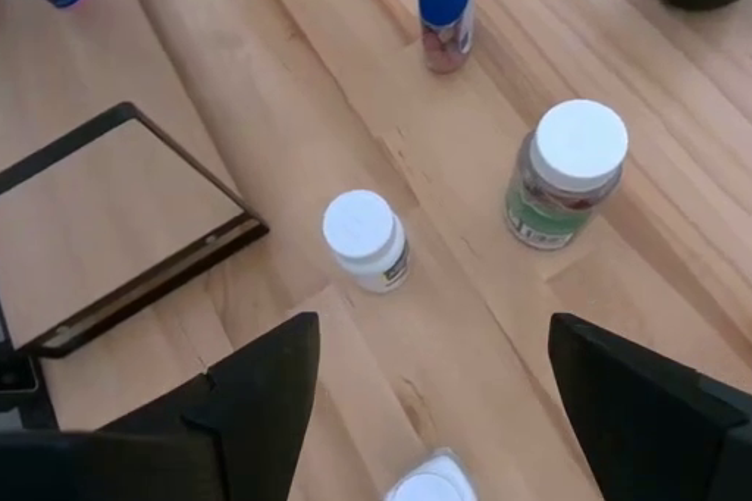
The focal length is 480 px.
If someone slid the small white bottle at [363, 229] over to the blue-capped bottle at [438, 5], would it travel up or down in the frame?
up
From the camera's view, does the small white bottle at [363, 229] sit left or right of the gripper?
left
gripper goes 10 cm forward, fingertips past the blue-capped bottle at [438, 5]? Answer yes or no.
no
